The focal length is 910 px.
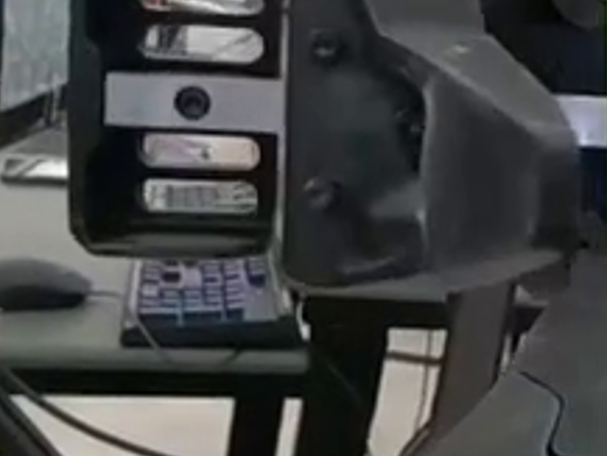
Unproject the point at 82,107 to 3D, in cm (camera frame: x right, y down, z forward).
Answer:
(-3.9, -2.2, 17.8)

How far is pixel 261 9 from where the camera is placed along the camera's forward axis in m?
0.176

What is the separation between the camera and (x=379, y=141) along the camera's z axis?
159 mm

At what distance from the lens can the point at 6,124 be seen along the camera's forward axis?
14.015 feet

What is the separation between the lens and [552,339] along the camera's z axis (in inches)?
3.08

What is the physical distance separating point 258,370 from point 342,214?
29.57 inches

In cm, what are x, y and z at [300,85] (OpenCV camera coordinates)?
(0.0, -2.5, 16.4)

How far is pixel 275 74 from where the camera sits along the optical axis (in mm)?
177

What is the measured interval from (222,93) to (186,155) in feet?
0.048

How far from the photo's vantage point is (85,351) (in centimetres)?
87.9

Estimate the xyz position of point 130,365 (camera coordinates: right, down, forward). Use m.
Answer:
(-0.144, 0.119, 0.878)

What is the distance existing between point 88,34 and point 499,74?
80 millimetres

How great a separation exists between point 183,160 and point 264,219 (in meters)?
0.019

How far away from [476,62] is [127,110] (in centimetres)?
7.0

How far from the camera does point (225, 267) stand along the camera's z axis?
3.338 ft

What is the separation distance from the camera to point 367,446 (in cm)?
93.7

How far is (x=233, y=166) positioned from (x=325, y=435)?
30.89 inches

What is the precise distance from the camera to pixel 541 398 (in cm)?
6.8
